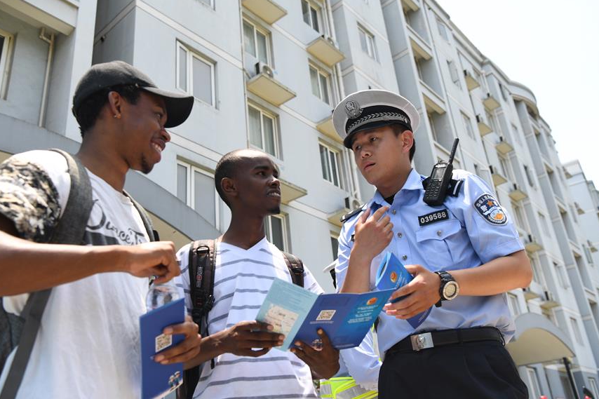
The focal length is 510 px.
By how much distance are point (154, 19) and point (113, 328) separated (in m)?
10.1

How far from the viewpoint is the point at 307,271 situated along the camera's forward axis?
131 inches

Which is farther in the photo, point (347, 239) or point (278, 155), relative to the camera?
point (278, 155)

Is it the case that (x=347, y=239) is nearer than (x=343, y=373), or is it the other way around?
(x=347, y=239)

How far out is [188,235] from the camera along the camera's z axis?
714cm

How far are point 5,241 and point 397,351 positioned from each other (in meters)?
1.79

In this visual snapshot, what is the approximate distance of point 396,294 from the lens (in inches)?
84.9

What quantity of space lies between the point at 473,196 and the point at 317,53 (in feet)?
46.0

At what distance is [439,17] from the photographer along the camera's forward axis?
26813mm

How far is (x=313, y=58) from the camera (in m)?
16.1

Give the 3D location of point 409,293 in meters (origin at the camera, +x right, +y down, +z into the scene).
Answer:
(0.47, 0.40, 2.18)

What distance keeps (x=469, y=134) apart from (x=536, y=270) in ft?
25.6

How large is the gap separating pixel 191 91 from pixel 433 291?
9.42 m

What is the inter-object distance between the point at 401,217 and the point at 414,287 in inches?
28.7

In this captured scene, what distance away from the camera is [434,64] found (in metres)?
23.0

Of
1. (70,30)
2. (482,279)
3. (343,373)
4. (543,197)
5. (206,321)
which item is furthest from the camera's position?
(543,197)

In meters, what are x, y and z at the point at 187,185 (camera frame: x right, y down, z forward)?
(-2.19, -0.27, 9.95)

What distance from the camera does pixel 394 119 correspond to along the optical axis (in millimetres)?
3018

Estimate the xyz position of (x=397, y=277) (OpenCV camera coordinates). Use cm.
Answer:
(42, 34, 221)

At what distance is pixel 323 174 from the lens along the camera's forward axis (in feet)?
48.3

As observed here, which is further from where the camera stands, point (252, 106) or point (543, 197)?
point (543, 197)

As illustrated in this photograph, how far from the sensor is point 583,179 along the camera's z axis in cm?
4644

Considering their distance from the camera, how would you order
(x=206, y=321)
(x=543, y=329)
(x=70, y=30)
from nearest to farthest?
(x=206, y=321)
(x=70, y=30)
(x=543, y=329)
